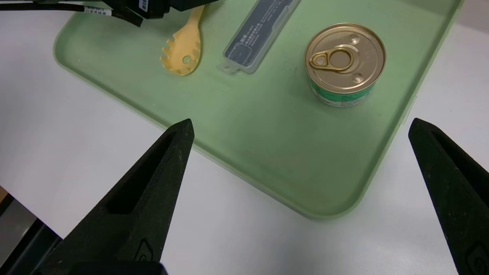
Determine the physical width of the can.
6.5 centimetres.
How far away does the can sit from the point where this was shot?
23.7 centimetres.
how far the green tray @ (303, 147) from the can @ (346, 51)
9.0 centimetres.
